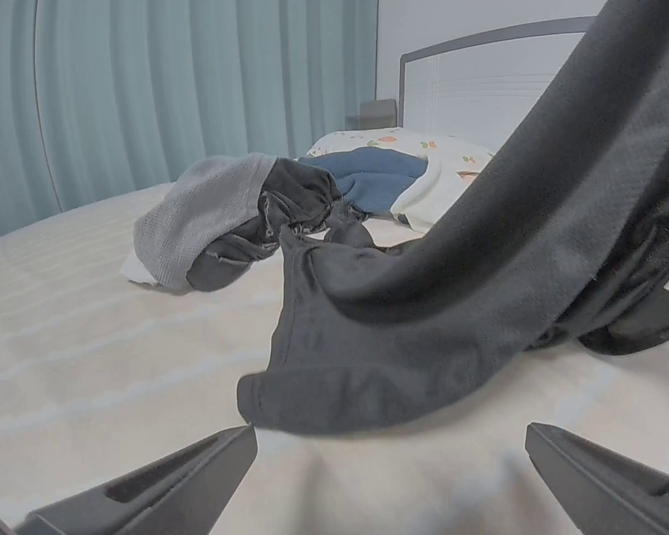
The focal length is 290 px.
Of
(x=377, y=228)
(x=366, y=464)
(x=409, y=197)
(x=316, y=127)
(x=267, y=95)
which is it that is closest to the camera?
(x=366, y=464)

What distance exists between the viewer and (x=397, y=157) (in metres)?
0.405

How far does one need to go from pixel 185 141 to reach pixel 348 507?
5.053ft

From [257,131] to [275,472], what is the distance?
1.510m

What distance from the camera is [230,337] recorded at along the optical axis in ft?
0.760

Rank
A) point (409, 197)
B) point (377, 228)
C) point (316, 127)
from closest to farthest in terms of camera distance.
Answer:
point (409, 197) < point (377, 228) < point (316, 127)

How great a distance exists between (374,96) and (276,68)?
0.561 m

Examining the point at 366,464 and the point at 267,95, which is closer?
the point at 366,464

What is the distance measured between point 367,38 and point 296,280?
166.1 centimetres

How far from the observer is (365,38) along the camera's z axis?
134.1 cm

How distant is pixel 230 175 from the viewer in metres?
0.331

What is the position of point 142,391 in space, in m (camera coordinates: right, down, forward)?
(-0.143, 0.086, 0.184)

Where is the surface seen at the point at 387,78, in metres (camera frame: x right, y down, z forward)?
(0.238, -0.979, 1.336)

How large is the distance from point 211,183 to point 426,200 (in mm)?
265

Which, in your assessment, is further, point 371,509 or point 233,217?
point 233,217

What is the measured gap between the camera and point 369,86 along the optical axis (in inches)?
58.41

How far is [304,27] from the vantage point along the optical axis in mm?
1232

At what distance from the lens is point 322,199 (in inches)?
16.77

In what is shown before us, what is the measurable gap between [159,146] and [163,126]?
0.091 m

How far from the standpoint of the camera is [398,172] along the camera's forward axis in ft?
1.302

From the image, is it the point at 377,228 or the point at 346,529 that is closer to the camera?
the point at 346,529

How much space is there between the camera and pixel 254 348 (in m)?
0.216

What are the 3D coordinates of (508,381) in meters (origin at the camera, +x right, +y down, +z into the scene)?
(0.112, 0.075, 0.158)
